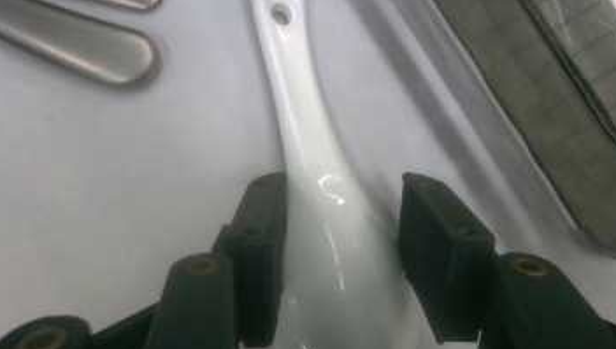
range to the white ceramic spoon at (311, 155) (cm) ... 10
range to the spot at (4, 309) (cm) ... 11
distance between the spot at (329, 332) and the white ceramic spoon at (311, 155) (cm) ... 4
